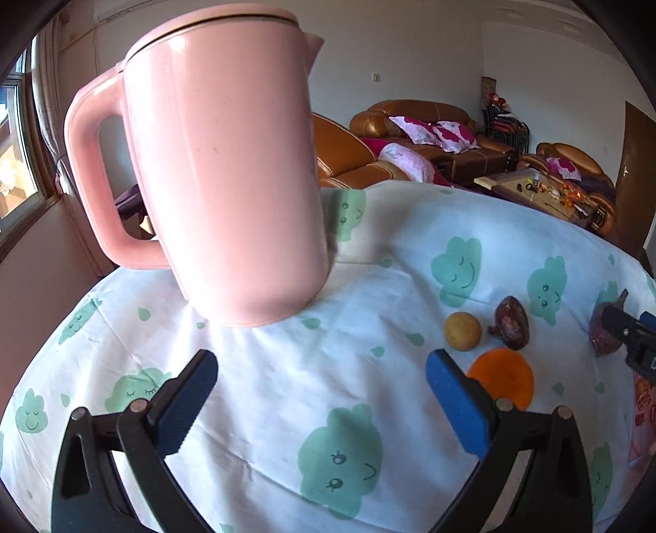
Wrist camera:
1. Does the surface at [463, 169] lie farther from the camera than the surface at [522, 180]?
yep
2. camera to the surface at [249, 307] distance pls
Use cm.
17.7
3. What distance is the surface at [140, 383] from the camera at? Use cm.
14.5
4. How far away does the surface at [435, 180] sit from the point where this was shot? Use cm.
114.6
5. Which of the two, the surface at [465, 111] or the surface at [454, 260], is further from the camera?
surface at [465, 111]
